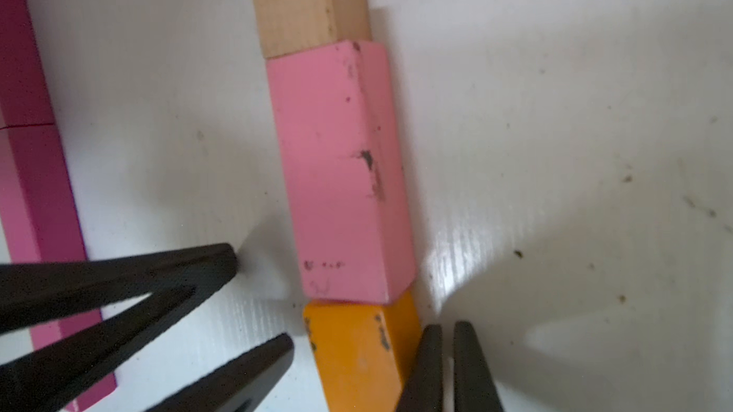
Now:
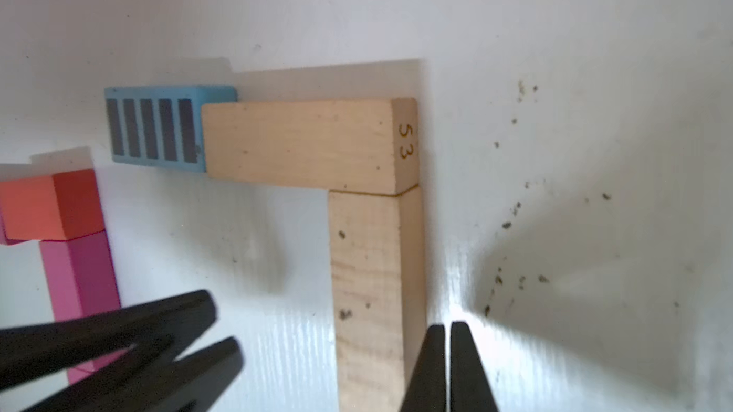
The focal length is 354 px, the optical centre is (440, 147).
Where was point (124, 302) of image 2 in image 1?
[39, 65]
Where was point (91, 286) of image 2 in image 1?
out of view
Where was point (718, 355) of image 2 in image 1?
out of view
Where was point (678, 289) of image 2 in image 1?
out of view
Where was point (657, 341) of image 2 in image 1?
out of view
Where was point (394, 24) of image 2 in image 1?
out of view
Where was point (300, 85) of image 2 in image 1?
out of view
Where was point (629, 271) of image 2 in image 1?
out of view
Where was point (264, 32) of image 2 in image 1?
out of view
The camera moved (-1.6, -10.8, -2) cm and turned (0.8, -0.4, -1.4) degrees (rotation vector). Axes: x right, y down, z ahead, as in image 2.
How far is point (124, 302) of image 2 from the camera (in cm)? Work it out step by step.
Match in image 1: (39, 65)
Lens distortion: small, but non-square pixels can throw off triangulation
Estimated depth: about 17.7 cm
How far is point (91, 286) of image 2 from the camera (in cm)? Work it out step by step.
Match in image 1: out of view, so can't triangulate
Estimated depth: about 16.9 cm
